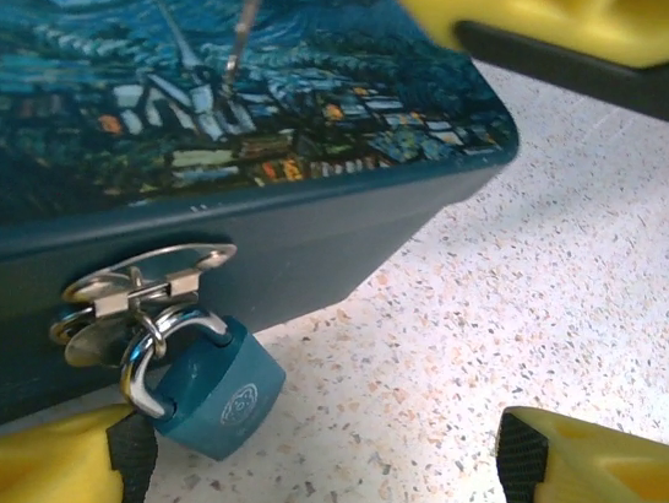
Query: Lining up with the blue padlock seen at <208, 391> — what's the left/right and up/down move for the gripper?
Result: Left by 2.2 cm, then up by 0.9 cm.
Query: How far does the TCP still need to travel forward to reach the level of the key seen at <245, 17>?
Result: ~2.3 cm.
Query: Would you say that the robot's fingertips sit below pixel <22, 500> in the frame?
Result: No.
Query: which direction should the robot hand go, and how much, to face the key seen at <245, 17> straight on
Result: Left by 1.4 cm, then up by 7.2 cm.
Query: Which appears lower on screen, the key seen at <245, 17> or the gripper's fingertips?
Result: The gripper's fingertips.
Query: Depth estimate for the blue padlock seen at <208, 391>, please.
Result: ~9.0 cm.
